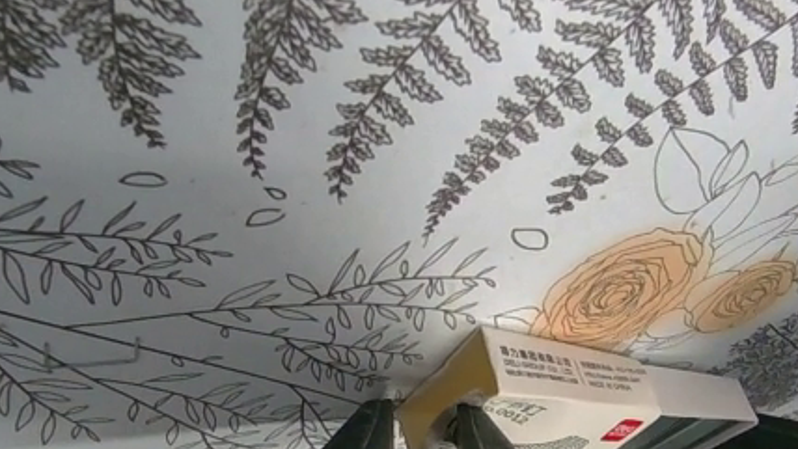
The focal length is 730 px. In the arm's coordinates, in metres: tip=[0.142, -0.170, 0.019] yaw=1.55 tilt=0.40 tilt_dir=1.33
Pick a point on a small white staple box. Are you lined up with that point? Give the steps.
Small white staple box: pixel (577, 408)
Spot straight below the gripper: (424, 419)
Offset right in the picture: about 0.030 m
Offset up in the picture: about 0.001 m
Picture right, in the arm's axes = (cos(yaw), sin(yaw)) = (cos(1.55), sin(1.55)) = (0.021, 1.000)
Picture up, in the arm's axes = (-sin(yaw), cos(yaw)) = (-1.000, 0.021)
Move = offset right * picture right + offset up * picture up = 0.030 * (0.021, 1.000) + 0.001 * (-1.000, 0.021) = (0.000, 0.030) m
New position = tip + move = (0.142, -0.170) + (0.000, 0.030) = (0.142, -0.140) m
Distance to move = sqrt(0.000^2 + 0.030^2) = 0.030 m
Lined up (within 0.02 m)? 0.030 >= 0.02, so no
